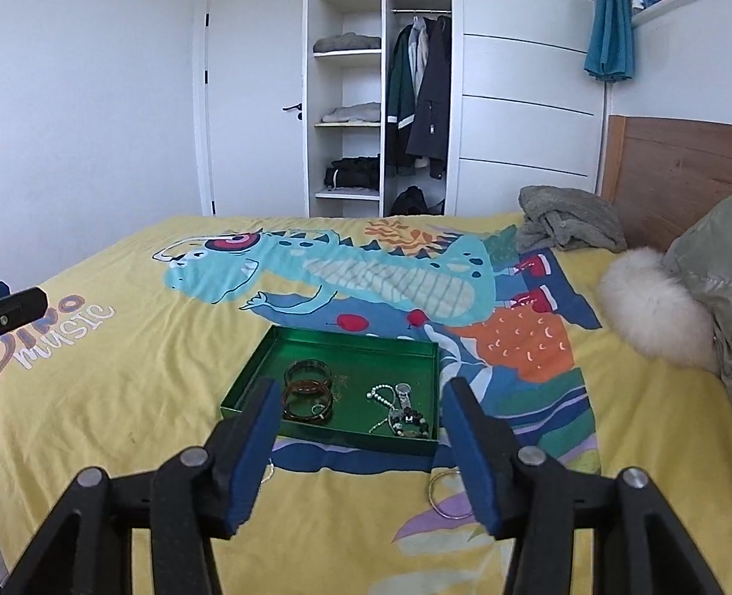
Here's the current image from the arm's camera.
### Do you think pixel x=434, y=354 or pixel x=288, y=72 is closer to the camera?
pixel x=434, y=354

### From where the camera is, is pixel x=216, y=33 the more distant one compared to pixel x=122, y=32? (Y/N)
Y

### Depth-wise, which is further back, pixel x=357, y=57 or pixel x=200, y=203?
pixel x=200, y=203

### Depth estimate for pixel x=409, y=115, please. Report lengths in m. A rough figure will do.
1.6

